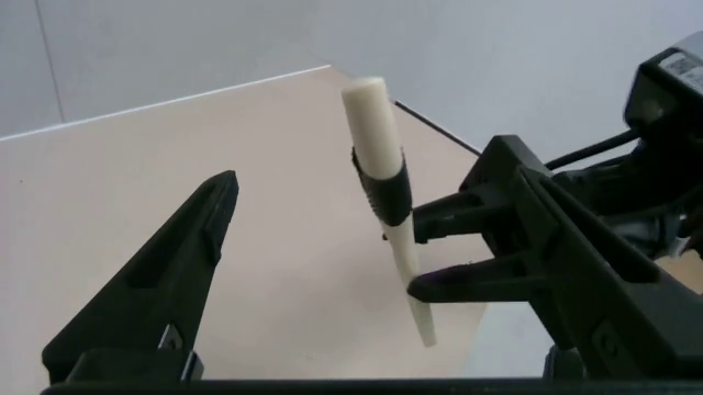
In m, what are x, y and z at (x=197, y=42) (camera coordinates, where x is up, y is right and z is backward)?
(0.280, -0.269, -0.623)

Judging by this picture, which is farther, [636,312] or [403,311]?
[403,311]

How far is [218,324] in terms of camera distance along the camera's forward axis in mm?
369

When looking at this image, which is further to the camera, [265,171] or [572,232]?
[265,171]

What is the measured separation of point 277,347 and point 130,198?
10.65 inches

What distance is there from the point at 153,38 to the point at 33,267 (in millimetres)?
375

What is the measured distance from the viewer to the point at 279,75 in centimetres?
87.7

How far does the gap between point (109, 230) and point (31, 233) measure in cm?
6.9

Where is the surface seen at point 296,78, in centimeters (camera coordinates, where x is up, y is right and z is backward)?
(31.9, -14.2, -92.0)

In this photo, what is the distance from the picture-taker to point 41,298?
33.4 cm

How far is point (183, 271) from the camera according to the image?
0.084m

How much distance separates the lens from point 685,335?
6.6 cm

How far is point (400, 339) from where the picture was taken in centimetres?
42.8

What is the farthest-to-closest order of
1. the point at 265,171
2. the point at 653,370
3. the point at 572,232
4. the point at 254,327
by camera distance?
the point at 265,171, the point at 254,327, the point at 572,232, the point at 653,370

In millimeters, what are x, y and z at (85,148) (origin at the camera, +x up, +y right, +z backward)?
(75, -369, -492)

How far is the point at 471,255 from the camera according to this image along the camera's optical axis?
56.9 centimetres

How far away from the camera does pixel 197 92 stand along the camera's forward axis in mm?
683

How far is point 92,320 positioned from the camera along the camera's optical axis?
0.068 metres

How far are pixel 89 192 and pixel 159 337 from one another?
46.7cm

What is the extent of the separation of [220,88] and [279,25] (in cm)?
19.8

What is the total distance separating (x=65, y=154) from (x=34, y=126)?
0.191 feet

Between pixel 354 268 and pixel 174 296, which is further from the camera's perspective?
pixel 354 268

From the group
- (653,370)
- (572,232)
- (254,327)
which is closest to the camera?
(653,370)
